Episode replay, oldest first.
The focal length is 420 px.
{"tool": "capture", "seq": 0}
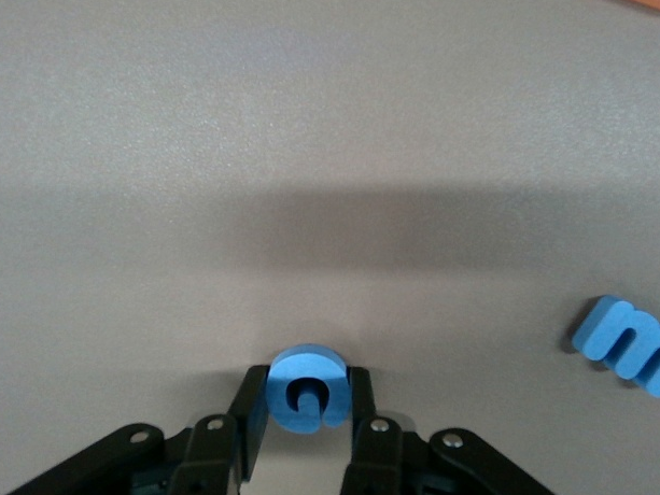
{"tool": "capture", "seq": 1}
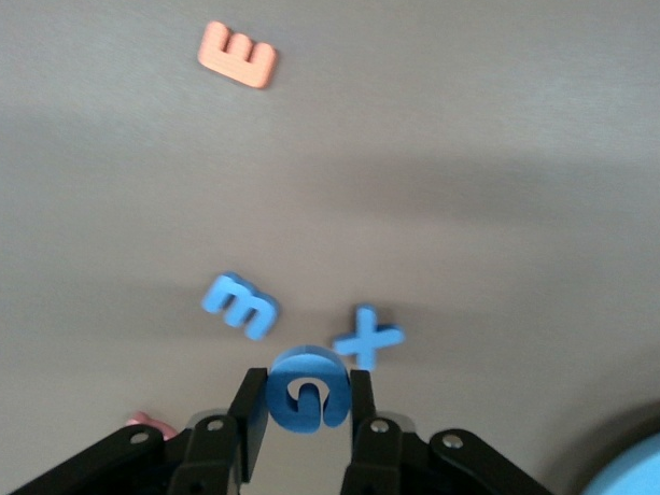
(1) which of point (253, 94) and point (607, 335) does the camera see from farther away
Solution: Point (607, 335).
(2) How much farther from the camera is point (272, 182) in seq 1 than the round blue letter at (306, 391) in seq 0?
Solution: 2.4 in.
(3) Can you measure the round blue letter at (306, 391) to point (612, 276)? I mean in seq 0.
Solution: Around 4.7 in.
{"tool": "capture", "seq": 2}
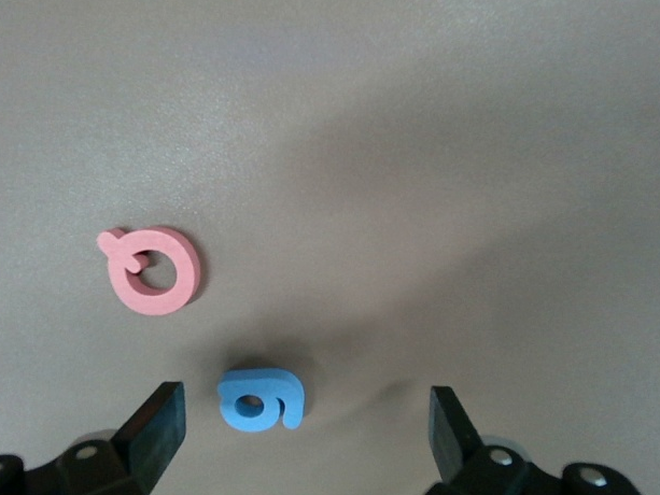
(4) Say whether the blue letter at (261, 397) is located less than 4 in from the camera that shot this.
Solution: Nope.
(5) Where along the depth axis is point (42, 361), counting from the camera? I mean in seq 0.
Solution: Around 6.2 in.
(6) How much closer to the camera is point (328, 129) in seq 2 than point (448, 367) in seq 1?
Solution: 3.8 in.
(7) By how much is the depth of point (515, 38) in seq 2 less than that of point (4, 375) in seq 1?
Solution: 4.3 in.
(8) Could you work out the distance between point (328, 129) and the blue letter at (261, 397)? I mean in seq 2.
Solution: Around 4.1 in.
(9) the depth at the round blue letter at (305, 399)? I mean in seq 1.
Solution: Around 5.9 in.
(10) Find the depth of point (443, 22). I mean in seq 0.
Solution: Around 5.4 in.
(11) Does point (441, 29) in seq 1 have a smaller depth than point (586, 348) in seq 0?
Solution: Nope.
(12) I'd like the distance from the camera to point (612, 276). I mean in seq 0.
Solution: Around 5.9 in.
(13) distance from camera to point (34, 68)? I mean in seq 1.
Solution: Around 7.9 in.
